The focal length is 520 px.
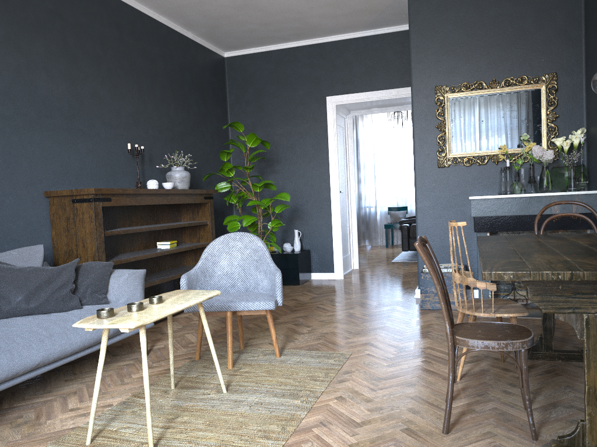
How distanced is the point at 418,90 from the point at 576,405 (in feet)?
11.1

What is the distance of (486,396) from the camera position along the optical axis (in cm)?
254

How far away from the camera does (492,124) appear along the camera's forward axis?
4.76m

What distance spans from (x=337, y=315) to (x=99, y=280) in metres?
2.04

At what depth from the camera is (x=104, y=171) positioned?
14.8 ft

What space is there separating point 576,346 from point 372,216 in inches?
306

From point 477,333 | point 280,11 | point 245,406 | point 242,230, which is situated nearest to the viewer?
point 477,333

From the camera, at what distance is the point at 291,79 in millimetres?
6541

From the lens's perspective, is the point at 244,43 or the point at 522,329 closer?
the point at 522,329

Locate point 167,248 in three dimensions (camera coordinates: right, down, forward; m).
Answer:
(-1.26, 0.16, 4.96)

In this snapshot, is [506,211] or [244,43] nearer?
[506,211]

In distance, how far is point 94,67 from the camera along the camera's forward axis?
4.42 metres

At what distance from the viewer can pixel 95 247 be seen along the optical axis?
377cm

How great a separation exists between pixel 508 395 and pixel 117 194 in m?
3.05

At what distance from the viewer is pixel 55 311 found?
3004 mm

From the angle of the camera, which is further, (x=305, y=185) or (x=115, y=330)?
(x=305, y=185)

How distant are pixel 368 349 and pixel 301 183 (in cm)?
350

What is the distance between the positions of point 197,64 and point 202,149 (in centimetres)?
100

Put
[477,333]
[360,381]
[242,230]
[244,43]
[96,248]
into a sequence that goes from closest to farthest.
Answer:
[477,333] < [360,381] < [96,248] < [244,43] < [242,230]

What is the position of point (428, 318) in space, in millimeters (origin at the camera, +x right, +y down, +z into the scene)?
(1057, 704, 4211)

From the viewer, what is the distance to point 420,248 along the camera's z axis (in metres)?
2.14

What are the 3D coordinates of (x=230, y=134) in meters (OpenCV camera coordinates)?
(-0.90, -1.30, 6.86)

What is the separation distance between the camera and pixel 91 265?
3.36 m
